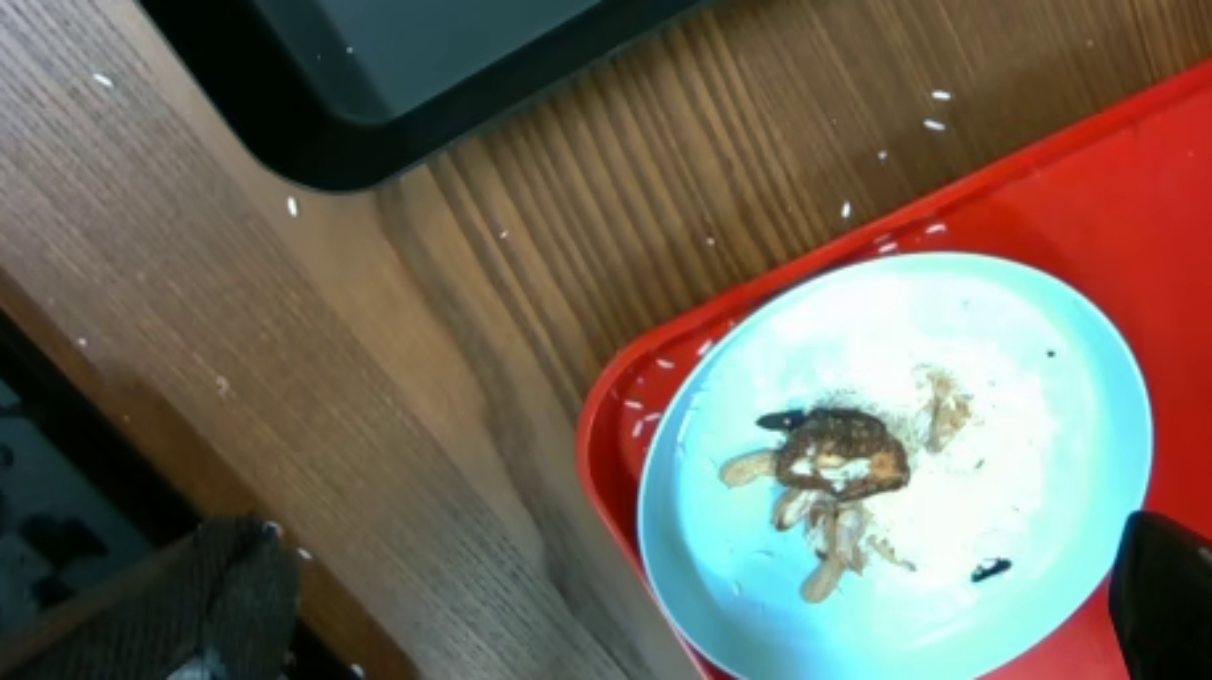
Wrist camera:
the black tray at pixel column 340, row 117 depth estimate: 25.1 cm.
the light blue plate physical width: 18.3 cm.
depth to the light blue plate: 33.6 cm.
